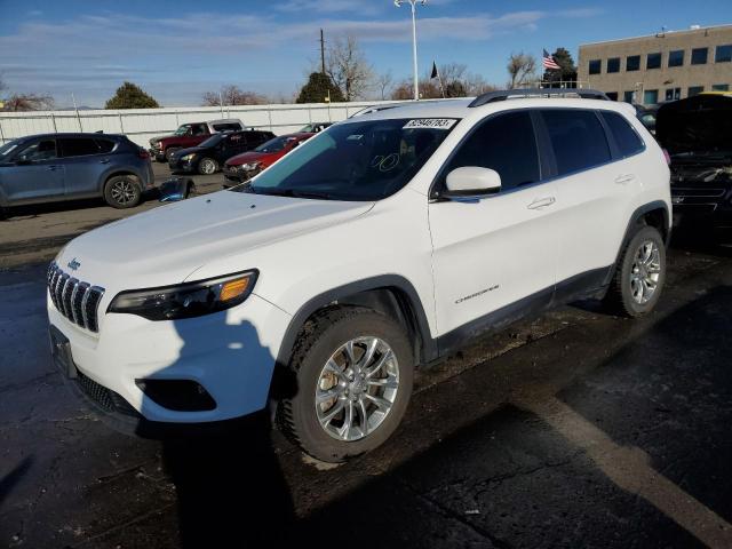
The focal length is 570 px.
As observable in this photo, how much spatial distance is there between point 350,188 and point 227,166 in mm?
12842

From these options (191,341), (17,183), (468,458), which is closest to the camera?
(191,341)

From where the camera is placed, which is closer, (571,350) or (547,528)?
(547,528)

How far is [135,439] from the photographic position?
331 cm

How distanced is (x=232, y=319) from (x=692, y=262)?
6.32m

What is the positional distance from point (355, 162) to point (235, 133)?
1876 cm

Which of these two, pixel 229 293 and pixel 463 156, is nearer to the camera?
pixel 229 293

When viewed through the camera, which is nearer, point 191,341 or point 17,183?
point 191,341

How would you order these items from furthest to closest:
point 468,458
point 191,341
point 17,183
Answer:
point 17,183
point 468,458
point 191,341

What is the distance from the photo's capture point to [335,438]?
285 centimetres

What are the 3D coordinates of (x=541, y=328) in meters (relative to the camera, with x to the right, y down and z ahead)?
(1.49, 0.46, 4.82)

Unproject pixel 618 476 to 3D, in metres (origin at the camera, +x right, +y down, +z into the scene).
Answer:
(1.23, 0.99, 2.77)

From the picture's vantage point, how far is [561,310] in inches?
206

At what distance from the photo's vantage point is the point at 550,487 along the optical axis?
2.71 meters

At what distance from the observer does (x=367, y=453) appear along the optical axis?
120 inches

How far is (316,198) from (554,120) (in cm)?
187

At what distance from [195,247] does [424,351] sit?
4.48 feet

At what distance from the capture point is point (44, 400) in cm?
385

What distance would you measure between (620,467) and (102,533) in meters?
2.48

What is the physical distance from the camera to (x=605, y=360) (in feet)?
13.5

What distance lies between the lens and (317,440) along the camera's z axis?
2.77 metres

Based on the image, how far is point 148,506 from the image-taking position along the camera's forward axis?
271cm

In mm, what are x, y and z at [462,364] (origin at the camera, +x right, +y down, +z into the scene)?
(710, 660, 4176)
